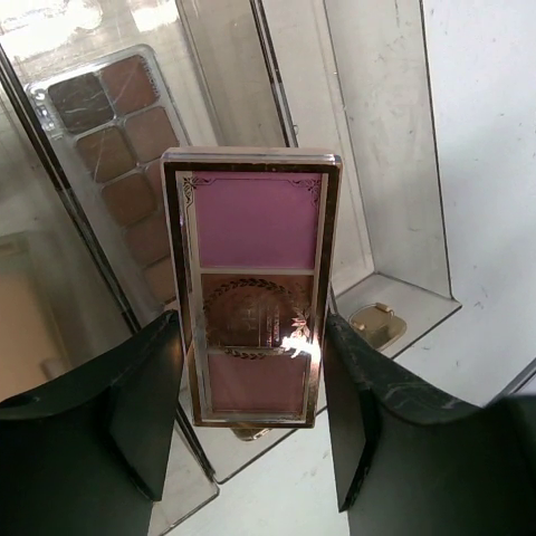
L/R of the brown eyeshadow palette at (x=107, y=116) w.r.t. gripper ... left
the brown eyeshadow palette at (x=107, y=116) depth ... 7 inches
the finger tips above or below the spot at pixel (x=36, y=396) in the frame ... above
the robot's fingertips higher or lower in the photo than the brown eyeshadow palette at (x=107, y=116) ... lower
